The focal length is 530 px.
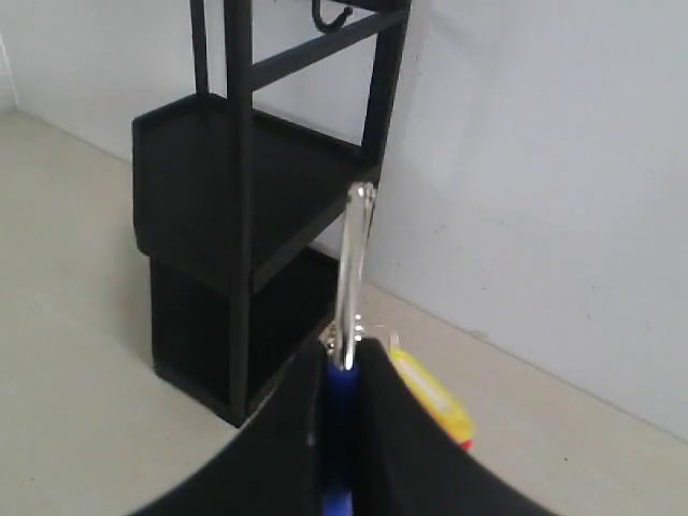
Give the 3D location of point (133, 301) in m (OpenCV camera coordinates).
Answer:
(-0.230, 0.072, 0.587)

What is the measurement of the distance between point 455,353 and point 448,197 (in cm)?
17.4

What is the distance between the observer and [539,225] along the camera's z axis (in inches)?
19.10

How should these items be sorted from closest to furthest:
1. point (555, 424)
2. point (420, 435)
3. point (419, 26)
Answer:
1. point (420, 435)
2. point (419, 26)
3. point (555, 424)

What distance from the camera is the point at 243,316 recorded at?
1.275ft

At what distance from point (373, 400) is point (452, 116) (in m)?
0.422

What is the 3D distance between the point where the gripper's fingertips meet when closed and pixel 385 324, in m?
0.487

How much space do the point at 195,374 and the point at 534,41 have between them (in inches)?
15.85

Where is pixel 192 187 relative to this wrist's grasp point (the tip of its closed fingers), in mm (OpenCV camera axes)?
(-127, -73, 331)

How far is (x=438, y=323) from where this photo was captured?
608mm

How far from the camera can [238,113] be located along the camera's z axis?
28.1 centimetres

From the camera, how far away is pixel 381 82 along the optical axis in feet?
1.515

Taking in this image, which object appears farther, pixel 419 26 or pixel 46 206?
pixel 46 206

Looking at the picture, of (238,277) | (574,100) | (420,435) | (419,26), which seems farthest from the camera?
(419,26)

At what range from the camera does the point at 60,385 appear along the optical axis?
1.618ft

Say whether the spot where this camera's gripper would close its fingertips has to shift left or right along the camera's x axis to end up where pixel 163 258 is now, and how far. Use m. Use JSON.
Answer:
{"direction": "left", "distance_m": 0.133}

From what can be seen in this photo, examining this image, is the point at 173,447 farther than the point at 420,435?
Yes

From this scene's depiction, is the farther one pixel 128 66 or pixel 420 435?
pixel 128 66

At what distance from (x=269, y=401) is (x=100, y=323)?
532 mm

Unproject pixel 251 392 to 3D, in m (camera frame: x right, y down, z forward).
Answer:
(-0.083, 0.142, 0.480)

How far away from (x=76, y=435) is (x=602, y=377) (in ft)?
1.610

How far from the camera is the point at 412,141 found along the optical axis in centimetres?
51.2

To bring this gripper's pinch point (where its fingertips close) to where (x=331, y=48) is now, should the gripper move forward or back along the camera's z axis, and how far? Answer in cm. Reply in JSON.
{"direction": "forward", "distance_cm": 21.0}

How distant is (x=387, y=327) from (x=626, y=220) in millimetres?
267

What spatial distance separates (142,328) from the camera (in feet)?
1.828

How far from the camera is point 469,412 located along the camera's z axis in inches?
20.28

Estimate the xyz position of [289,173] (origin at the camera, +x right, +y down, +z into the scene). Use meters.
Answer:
(-0.048, -0.057, 0.480)
